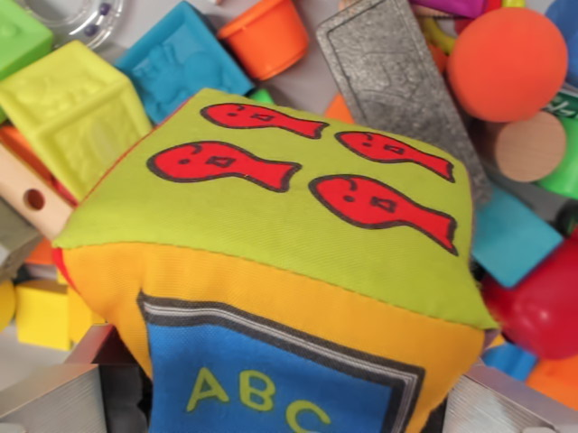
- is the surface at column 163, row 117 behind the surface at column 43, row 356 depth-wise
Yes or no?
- no
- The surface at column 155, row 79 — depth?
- approximately 9.9 inches
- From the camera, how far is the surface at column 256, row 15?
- approximately 9.7 inches
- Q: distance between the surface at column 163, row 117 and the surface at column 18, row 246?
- approximately 4.5 inches
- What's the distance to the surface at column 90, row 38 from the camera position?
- approximately 11.1 inches
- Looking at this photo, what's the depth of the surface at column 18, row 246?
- approximately 10.5 inches
